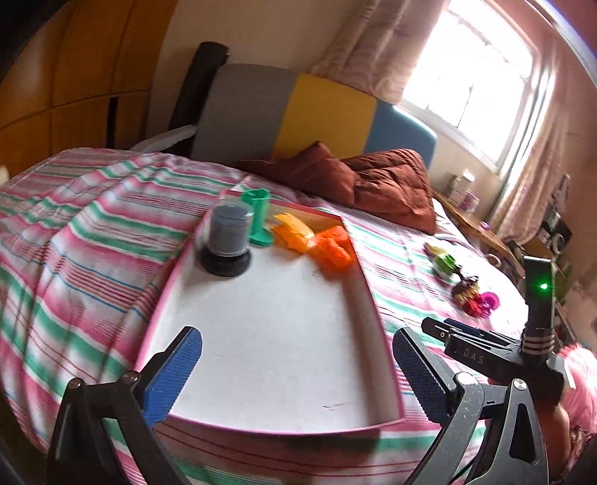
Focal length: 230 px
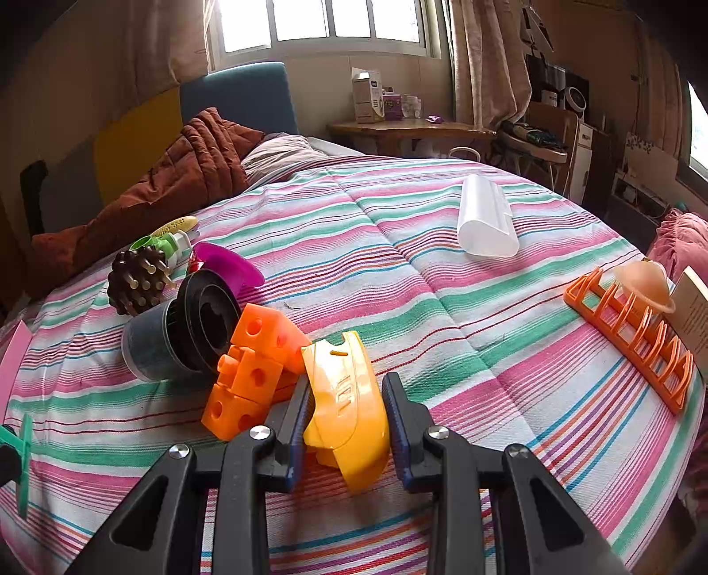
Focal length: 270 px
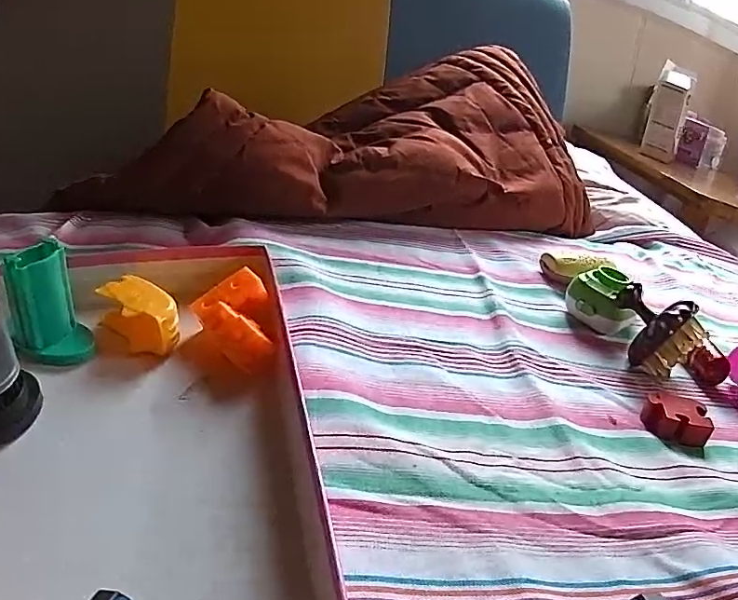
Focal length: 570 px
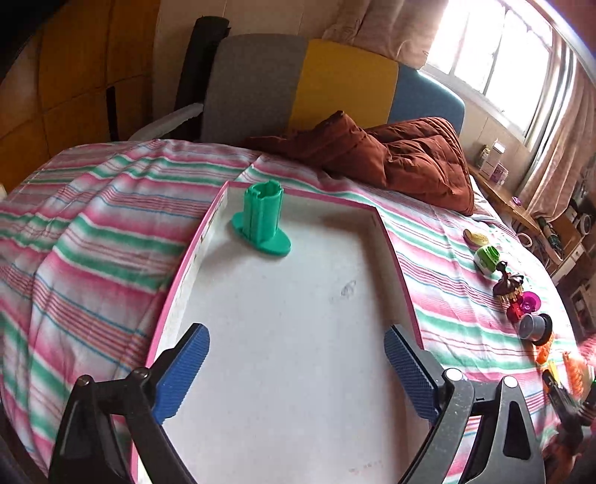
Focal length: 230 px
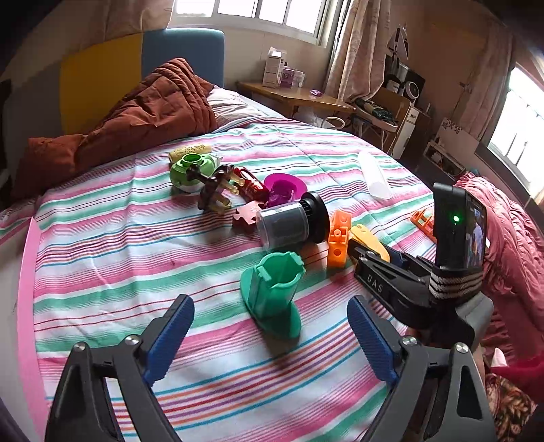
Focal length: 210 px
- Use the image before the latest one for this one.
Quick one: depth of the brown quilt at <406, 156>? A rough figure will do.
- 40 centimetres
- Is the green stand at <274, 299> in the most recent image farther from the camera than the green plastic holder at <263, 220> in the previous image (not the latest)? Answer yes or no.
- no
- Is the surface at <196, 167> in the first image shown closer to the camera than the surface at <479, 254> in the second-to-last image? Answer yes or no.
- no
